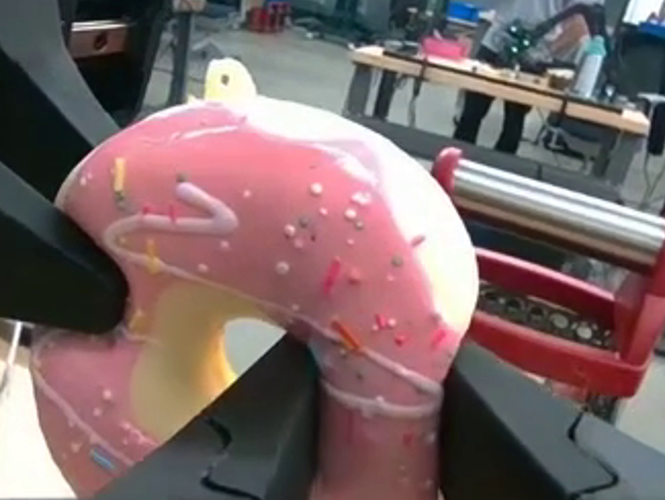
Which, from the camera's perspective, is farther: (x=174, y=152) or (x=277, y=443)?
(x=174, y=152)

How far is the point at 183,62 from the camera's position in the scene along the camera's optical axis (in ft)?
11.800

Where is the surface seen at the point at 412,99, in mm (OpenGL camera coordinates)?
(409, 774, -3437)

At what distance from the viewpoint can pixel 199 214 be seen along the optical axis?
0.095m

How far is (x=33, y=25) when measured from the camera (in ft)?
0.447

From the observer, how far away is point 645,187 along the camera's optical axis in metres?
3.540

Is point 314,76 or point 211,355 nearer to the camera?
point 211,355

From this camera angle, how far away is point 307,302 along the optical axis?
0.091 m

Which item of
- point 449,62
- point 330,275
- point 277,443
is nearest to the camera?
point 277,443

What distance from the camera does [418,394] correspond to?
0.089 metres

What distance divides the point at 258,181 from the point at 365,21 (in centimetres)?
533.1

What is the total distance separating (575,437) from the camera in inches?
2.71

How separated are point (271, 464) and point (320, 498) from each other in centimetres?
3.4

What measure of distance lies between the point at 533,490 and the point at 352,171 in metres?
0.047

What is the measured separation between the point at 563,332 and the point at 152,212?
24.7 cm

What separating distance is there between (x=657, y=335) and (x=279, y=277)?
9.19 inches

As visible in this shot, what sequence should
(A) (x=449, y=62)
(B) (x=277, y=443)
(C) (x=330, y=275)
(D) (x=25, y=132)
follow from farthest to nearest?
(A) (x=449, y=62) → (D) (x=25, y=132) → (C) (x=330, y=275) → (B) (x=277, y=443)

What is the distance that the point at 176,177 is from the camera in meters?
0.095

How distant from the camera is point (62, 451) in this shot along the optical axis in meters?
0.112

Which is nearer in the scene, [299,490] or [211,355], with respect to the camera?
[299,490]

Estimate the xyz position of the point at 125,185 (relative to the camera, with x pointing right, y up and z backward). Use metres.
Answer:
(-0.031, 0.010, -0.098)

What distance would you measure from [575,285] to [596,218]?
0.138 ft

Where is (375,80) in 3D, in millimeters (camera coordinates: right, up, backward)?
(219, 868, -3434)
